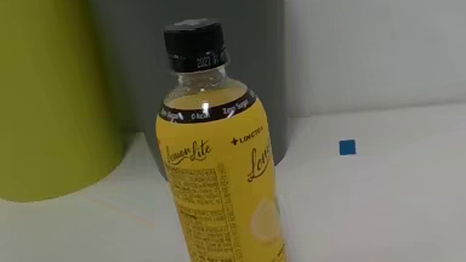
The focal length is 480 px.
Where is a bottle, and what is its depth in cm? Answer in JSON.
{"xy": [225, 191], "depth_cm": 26.0}
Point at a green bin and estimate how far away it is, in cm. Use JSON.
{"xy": [50, 86], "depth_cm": 47.1}
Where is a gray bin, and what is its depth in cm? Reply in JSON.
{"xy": [257, 20], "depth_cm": 43.4}
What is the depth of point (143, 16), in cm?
40.3
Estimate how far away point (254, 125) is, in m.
0.255
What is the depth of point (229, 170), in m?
0.255
